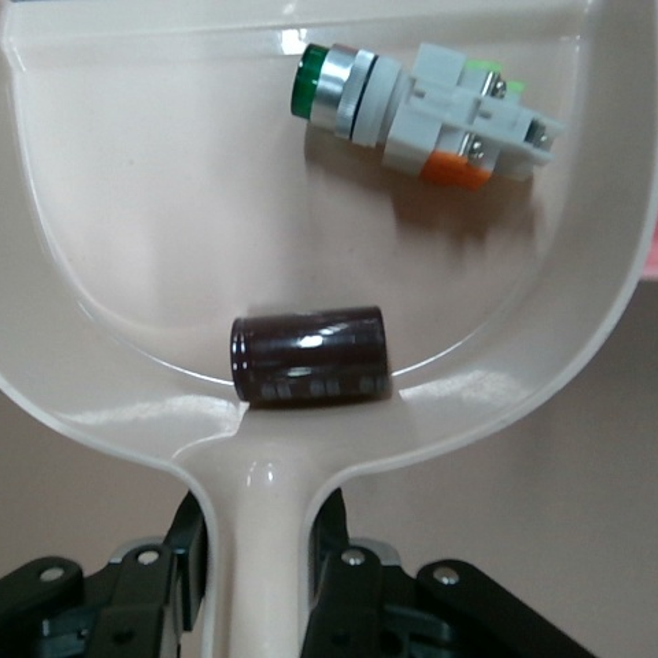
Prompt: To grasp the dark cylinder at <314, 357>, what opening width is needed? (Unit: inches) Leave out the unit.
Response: 1.2

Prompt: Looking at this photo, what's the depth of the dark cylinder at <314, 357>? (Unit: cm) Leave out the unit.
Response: 18.1

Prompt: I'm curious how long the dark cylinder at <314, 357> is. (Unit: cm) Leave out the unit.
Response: 5.1

